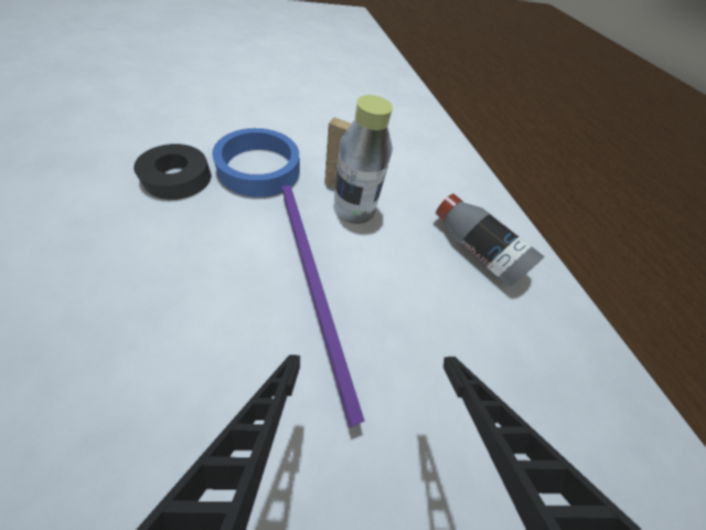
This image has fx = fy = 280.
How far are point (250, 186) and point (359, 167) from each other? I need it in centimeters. ~12.5 cm
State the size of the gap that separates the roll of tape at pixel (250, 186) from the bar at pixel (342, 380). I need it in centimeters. ~1.1 cm
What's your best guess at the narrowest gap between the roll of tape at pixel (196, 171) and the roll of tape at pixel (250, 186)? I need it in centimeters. ~0.7 cm
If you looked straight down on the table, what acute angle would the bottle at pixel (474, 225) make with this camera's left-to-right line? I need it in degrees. ~51°
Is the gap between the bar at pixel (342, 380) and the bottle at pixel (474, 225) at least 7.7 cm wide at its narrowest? Yes
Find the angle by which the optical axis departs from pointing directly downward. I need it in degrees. ~34°
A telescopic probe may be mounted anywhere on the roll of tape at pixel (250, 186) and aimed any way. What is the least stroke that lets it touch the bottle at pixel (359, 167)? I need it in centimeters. ~5.3 cm
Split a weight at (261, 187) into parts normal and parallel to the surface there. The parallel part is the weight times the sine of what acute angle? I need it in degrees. ~90°
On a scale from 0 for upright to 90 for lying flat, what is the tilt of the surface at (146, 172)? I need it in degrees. ~90°
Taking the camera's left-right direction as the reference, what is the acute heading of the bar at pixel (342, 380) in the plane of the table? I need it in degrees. ~71°
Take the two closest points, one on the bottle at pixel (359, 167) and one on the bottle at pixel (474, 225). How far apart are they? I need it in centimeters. ~6.5 cm
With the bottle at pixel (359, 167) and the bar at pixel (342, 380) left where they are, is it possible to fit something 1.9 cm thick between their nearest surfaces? Yes
